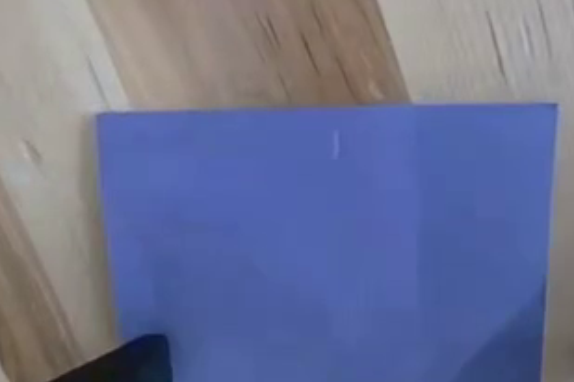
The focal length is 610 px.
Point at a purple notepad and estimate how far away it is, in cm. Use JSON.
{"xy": [327, 301], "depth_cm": 9.7}
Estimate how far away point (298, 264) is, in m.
0.095
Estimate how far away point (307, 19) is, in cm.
8.4
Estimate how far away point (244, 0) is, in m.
0.084
